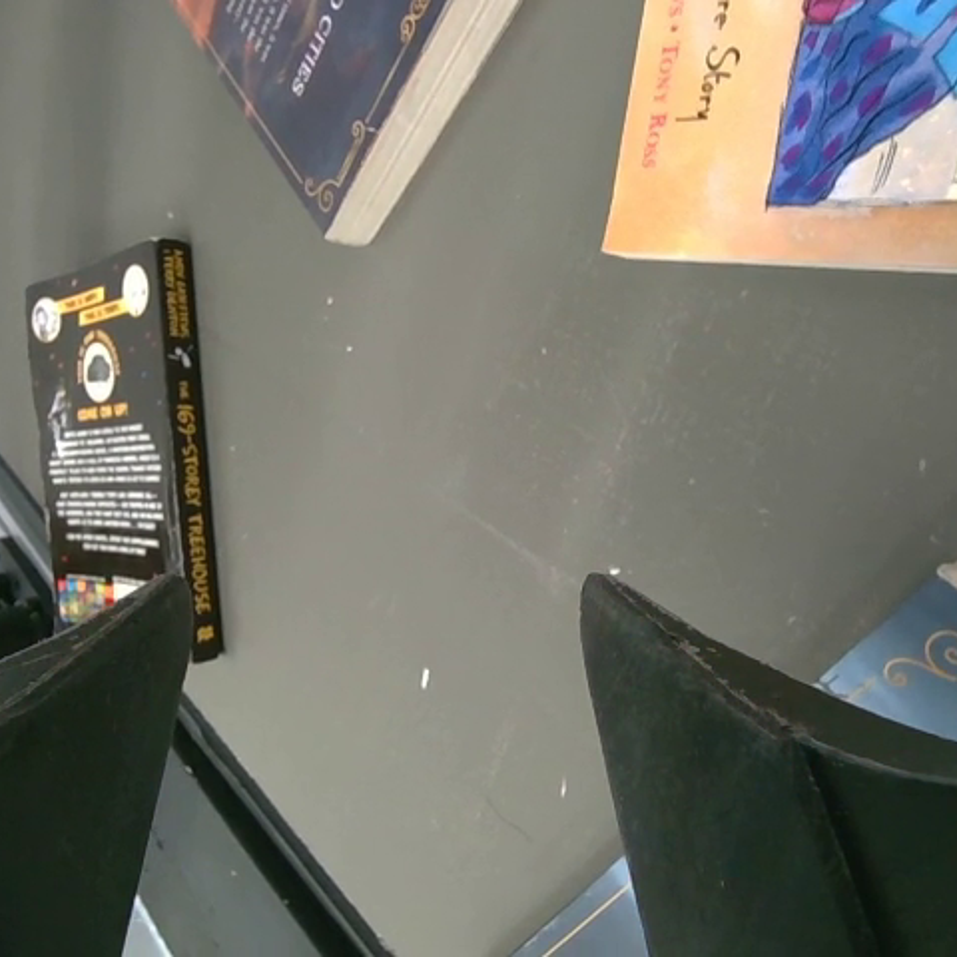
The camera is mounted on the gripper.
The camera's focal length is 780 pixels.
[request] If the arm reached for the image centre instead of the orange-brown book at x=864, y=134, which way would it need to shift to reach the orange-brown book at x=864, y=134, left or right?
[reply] Right.
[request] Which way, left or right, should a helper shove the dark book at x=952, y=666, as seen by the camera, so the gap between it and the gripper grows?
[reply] Right.
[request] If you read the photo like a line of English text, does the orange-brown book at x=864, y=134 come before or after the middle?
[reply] After.
